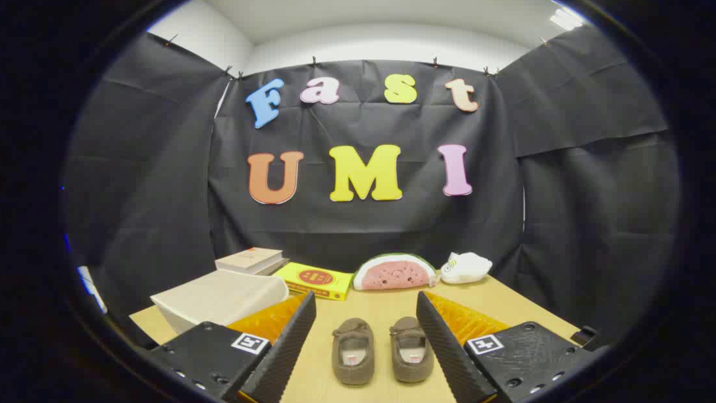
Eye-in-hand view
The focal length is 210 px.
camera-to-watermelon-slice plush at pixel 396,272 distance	679 mm.
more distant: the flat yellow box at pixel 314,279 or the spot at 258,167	The spot at 258,167.
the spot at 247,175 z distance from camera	1085 mm.
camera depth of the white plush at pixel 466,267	645 mm.
